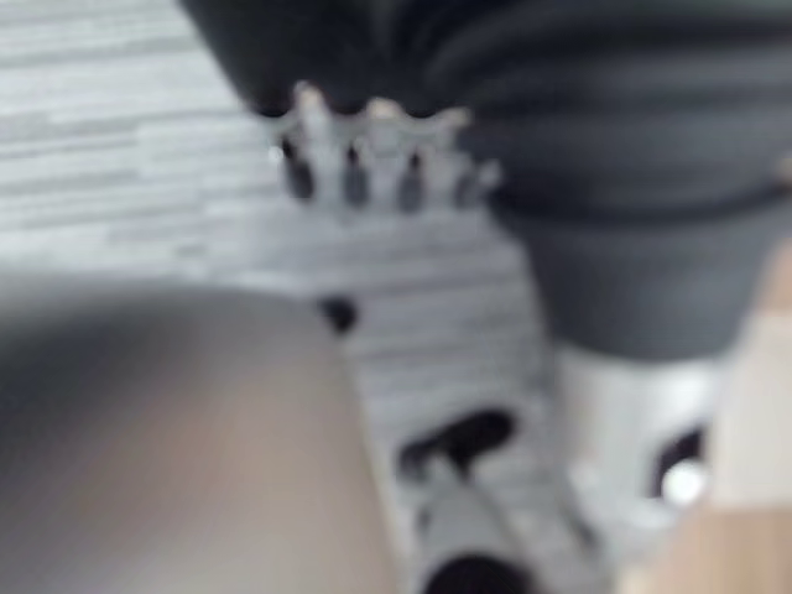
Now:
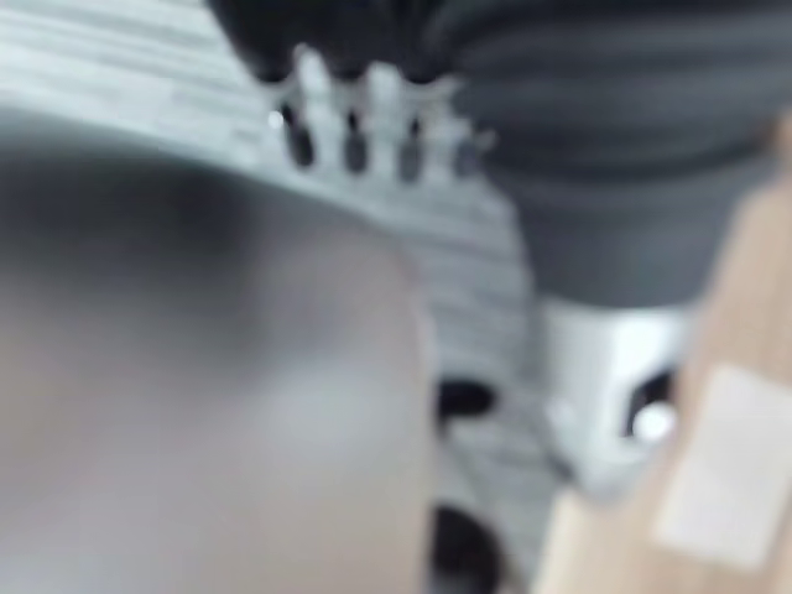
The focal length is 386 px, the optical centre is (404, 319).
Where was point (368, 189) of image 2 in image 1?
[326, 261]
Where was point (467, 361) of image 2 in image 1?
[475, 394]
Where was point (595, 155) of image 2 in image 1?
moved
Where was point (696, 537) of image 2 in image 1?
[764, 495]
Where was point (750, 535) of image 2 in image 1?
out of view
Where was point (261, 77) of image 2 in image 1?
on the gripper
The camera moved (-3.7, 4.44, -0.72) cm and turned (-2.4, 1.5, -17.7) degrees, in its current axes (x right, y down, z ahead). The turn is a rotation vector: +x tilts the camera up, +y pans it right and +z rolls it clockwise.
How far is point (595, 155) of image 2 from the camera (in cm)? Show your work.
In image 1: it moved, so can't triangulate
Depth: about 10.1 cm
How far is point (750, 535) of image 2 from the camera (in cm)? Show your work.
In image 1: out of view, so can't triangulate
Depth: about 62.3 cm
